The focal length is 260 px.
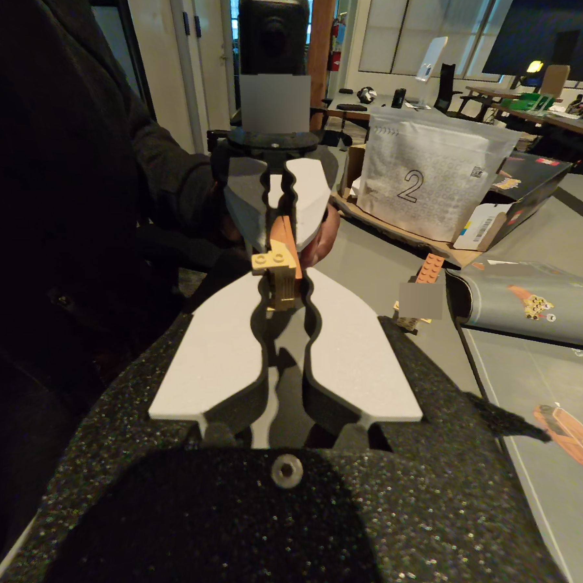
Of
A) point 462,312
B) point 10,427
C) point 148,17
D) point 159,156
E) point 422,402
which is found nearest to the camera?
point 422,402

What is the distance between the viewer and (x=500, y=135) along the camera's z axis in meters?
0.281

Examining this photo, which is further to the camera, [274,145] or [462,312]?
[462,312]

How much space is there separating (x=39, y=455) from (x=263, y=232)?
0.184 meters

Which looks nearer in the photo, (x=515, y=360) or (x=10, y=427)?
(x=10, y=427)

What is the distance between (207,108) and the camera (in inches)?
119.94

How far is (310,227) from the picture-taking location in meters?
0.147

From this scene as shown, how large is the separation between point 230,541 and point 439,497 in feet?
0.120

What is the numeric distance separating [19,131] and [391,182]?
1.261ft

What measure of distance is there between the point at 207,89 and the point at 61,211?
3.718 metres

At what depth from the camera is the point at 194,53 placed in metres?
2.564

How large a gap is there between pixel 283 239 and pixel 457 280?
269 millimetres

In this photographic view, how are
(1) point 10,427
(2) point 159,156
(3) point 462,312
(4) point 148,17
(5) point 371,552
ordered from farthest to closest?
(4) point 148,17
(2) point 159,156
(3) point 462,312
(1) point 10,427
(5) point 371,552

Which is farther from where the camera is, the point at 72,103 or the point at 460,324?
the point at 460,324

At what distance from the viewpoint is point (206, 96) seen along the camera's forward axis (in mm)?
2983

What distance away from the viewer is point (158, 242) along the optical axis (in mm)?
449

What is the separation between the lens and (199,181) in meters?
0.295

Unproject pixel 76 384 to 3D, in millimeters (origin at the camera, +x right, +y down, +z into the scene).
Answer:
(-146, 62, 176)

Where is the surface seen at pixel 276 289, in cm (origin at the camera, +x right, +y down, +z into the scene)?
(-0.7, -0.2, 12.5)

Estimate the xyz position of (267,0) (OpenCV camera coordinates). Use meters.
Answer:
(-0.014, -0.175, 0.156)

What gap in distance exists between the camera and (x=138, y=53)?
589mm

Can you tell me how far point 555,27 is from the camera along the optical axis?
3706 millimetres

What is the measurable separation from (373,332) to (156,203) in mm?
316
